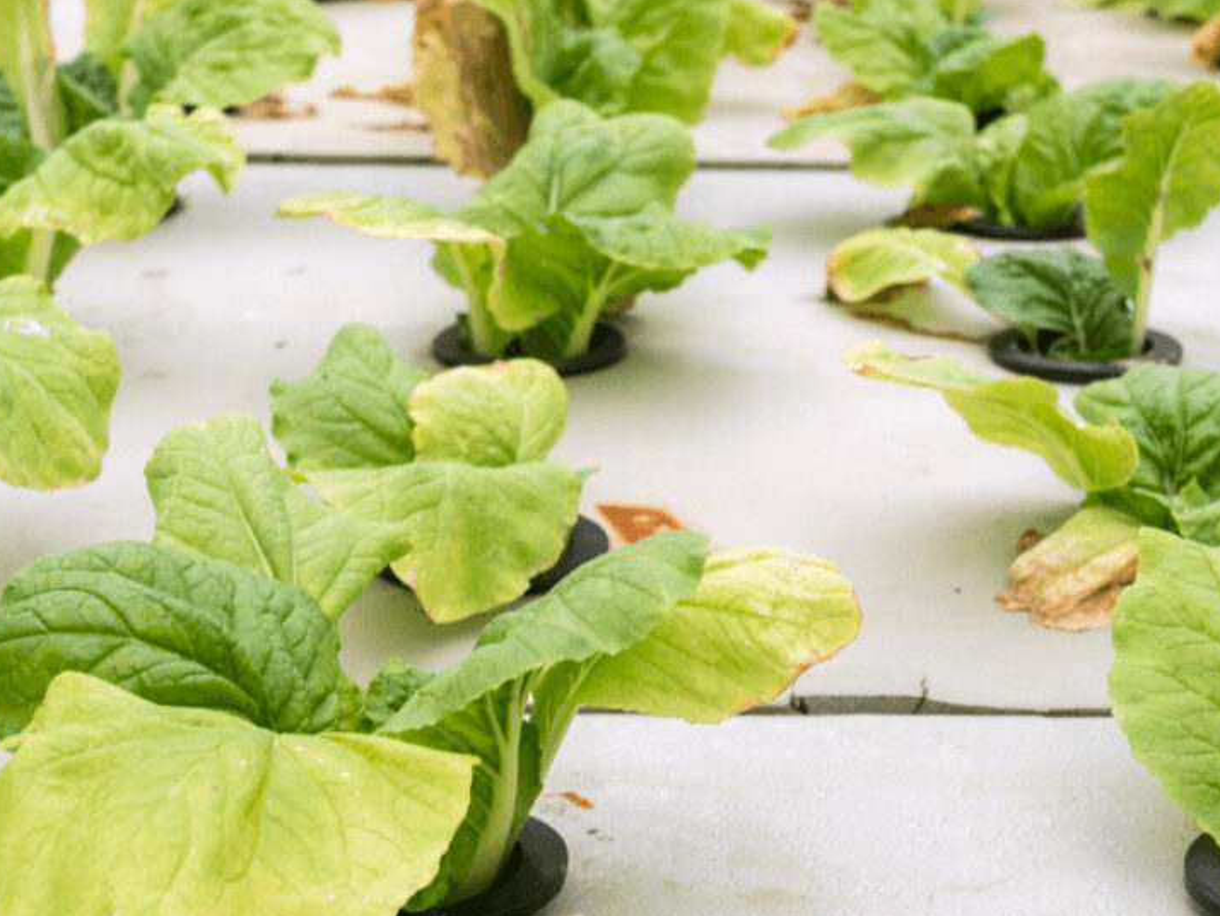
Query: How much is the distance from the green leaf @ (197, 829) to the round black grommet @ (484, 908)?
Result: ~9.0cm.
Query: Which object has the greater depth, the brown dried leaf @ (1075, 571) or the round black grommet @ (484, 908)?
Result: The brown dried leaf.
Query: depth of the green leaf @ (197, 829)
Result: ~56.1cm.
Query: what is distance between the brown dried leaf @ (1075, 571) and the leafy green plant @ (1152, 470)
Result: ~4.0cm.
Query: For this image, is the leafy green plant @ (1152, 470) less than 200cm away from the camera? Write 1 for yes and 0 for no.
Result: 1
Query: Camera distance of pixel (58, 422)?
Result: ~77.4cm.
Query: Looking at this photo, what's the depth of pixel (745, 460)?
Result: ~90.1cm.
